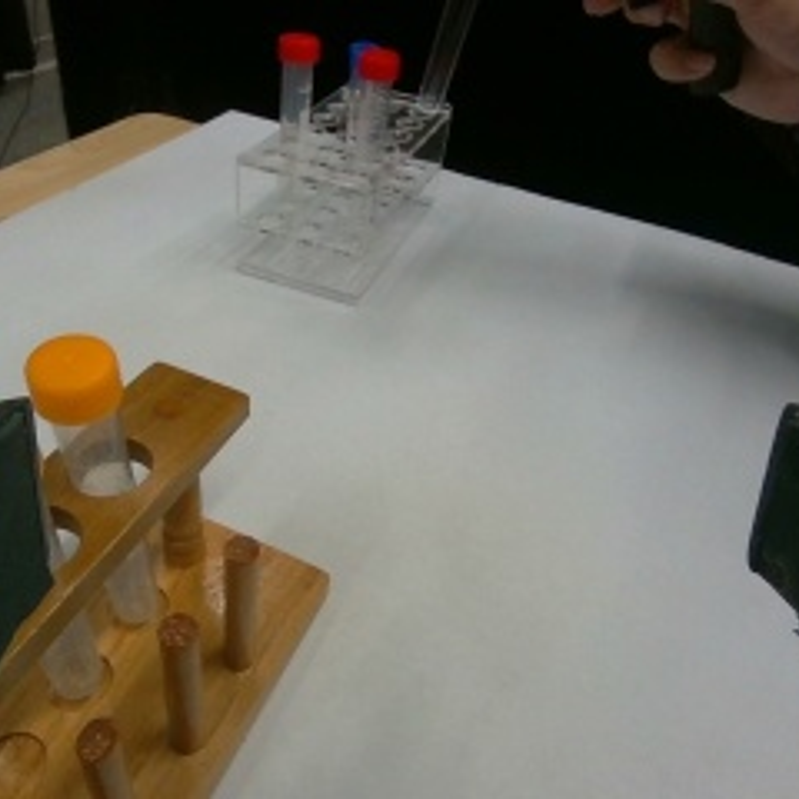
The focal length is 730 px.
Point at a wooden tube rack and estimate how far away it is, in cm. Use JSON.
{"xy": [8, 757], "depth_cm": 20.4}
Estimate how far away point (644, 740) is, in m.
0.237
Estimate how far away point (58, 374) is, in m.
0.163
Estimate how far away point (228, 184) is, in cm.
53.5
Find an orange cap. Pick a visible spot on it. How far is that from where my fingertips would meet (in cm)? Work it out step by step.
Where the fingertips would meet: at (390, 448), depth ≈ 11.4 cm
Orange cap: at (71, 364), depth ≈ 16.6 cm
Ahead = object depth − fingertip depth = 16.6 − 11.4 = 5.2 cm
Right of the fingertips ≈ -6.9 cm
Down from the fingertips ≈ -1.6 cm
Distance = √(ahead² + right² + down²) = √(5.2² + (-6.9)² + (-1.6)²) = 8.8 cm
